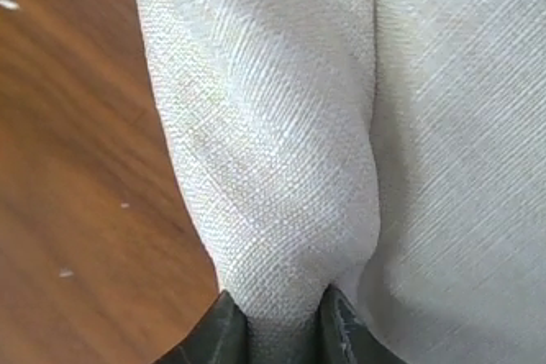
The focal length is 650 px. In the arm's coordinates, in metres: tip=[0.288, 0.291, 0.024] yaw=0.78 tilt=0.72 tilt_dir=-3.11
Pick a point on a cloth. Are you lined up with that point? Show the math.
Cloth: pixel (477, 64)
Where the gripper would land, going straight down: (317, 276)
Gap right in the image: about 0.034 m
Gap up in the image: about 0.055 m
Image right, in the arm's axes = (cos(yaw), sin(yaw)) = (cos(0.78), sin(0.78)) = (0.711, 0.703)
Image up, in the arm's axes = (-sin(yaw), cos(yaw)) = (-0.703, 0.711)
Move = gap right * image right + gap up * image up = 0.034 * (0.711, 0.703) + 0.055 * (-0.703, 0.711) = (-0.014, 0.063) m
New position = tip + move = (0.288, 0.291) + (-0.014, 0.063) = (0.274, 0.354) m
Distance to move = sqrt((-0.014)^2 + 0.063^2) = 0.065 m
Lined up (within 0.02 m)? 0.065 >= 0.02, so no
